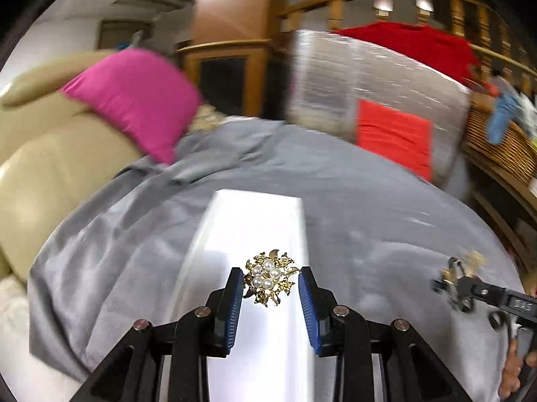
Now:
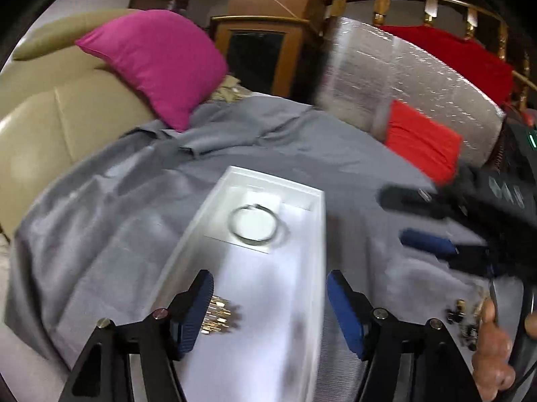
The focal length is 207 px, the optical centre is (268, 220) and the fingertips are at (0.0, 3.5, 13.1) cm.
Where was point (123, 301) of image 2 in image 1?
[145, 314]
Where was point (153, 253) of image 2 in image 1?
[164, 271]
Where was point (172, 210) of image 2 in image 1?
[173, 234]
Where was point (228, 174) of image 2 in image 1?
[217, 196]
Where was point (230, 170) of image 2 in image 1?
[218, 193]
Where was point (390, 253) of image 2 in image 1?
[367, 241]
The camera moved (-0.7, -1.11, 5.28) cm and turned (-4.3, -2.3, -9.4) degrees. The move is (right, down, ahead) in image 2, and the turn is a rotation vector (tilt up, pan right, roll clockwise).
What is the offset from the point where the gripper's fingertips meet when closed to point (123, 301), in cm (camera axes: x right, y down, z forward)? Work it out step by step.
Match in image 1: (145, 314)
Lens distortion: too large to triangulate
Depth ≈ 16.5 cm
Right of the camera ≈ -15.1 cm
Down from the camera ≈ 8.5 cm
Offset = (right, down, depth) - fingertips = (-15.1, 8.5, 16.5) - (0.0, 3.5, 13.1) = (-15.1, 5.0, 3.4) cm
Between the fingers? no
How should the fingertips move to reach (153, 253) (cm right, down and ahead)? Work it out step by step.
Match in image 1: (164, 271)
Lens distortion: large, but it has little effect on this depth
Corrected for the turn = (164, 271) rotated by (4.3, 2.3, 9.4) degrees = (170, 238)
Parallax in x = 170 - 153 = 17 px
Pixels from centre = 170 - 268 = -98 px
Depth = (focal length · move right - pixels from centre · move ahead) / parallax = (207 · (-0.7) - (-98) · 5.28) / 17 = (-144.9 - (-517.44)) / 17 = 372.54 / 17 = 21.9 cm
Right of the camera ≈ -13.8 cm
Down from the camera ≈ 3.9 cm
Offset = (right, down, depth) - fingertips = (-13.8, 3.9, 21.9) - (0.0, 3.5, 13.1) = (-13.8, 0.4, 8.8) cm
Between the fingers? no
